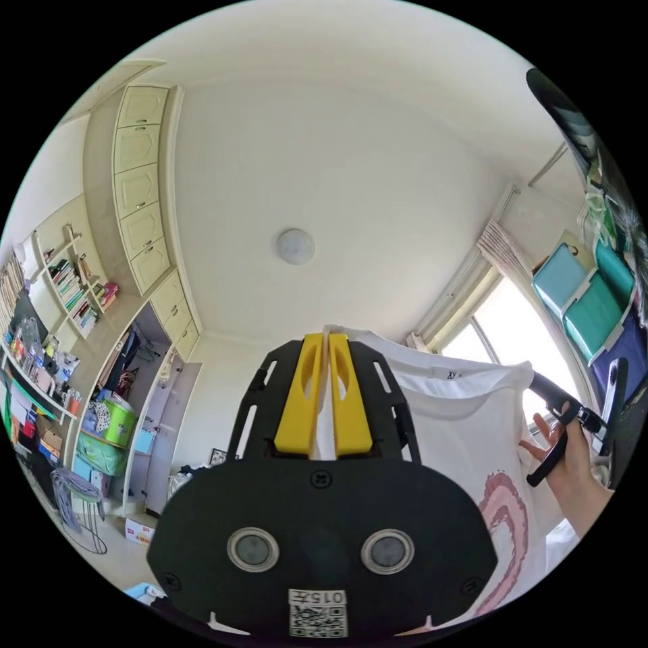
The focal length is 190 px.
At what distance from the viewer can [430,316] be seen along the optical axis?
9.220 ft

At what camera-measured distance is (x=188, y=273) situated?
2.378 m

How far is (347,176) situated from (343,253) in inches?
35.60

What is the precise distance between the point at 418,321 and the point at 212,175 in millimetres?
3611

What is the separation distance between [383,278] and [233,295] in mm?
2224

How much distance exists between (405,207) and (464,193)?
31.23 inches

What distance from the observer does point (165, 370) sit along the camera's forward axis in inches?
87.14

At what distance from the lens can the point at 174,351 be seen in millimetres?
2430

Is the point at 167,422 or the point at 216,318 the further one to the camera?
the point at 216,318

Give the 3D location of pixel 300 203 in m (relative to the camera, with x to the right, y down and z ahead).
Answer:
(-0.276, -1.360, 1.769)

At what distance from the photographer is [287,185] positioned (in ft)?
5.330

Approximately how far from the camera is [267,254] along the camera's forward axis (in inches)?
87.14

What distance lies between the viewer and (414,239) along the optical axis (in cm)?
202.0

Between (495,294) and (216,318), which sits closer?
(495,294)

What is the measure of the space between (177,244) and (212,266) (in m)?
0.647

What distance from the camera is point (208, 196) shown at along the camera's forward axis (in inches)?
63.99

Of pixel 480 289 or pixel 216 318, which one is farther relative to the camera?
pixel 216 318

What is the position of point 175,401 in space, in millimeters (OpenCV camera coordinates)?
(-2328, 1101, 2261)

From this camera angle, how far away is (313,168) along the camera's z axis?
4.905 feet

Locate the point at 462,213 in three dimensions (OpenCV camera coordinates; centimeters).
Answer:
(166.3, -141.0, 167.8)

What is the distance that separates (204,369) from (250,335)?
1.035 m
